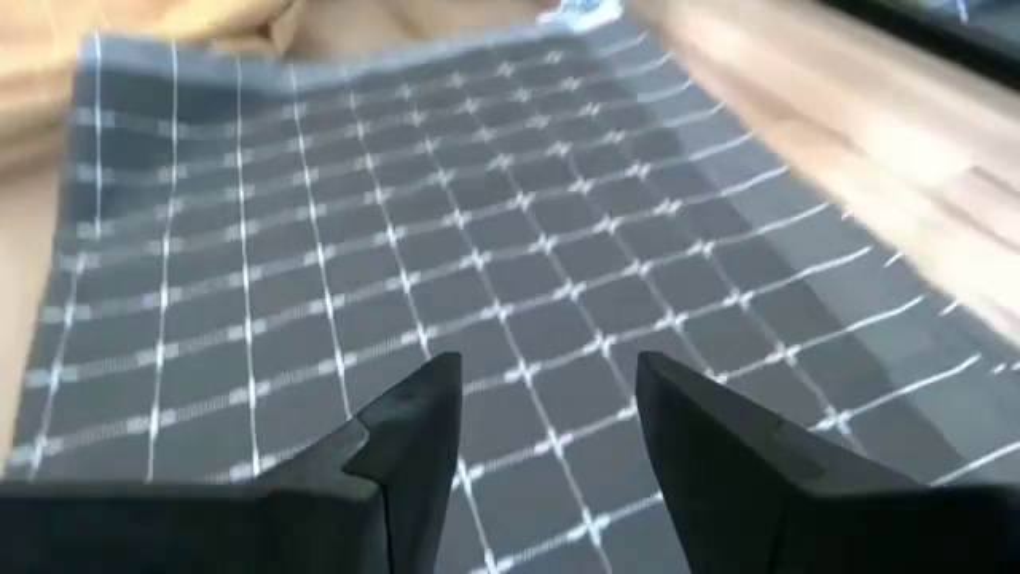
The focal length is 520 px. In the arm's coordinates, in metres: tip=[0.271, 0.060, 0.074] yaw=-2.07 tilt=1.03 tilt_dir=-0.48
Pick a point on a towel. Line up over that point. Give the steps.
Towel: at (399, 208)
Going straight down, the gripper lands at: (549, 495)
Offset right in the picture: about -0.070 m
Offset up in the picture: about 0.143 m
Picture right, in the arm's axes = (cos(yaw), sin(yaw)) = (cos(-2.07), sin(-2.07)) = (-0.479, -0.878)
Picture up, in the arm's axes = (-sin(yaw), cos(yaw)) = (0.878, -0.479)
Move = offset right * picture right + offset up * picture up = -0.070 * (-0.479, -0.878) + 0.143 * (0.878, -0.479) = (0.159, -0.007) m
Goal = tip + move = (0.271, 0.060) + (0.159, -0.007) = (0.430, 0.053) m
Distance to move = sqrt(0.159^2 + (-0.007)^2) = 0.159 m
Lined up to begin with (within 0.02 m)? 0.159 >= 0.02, so no
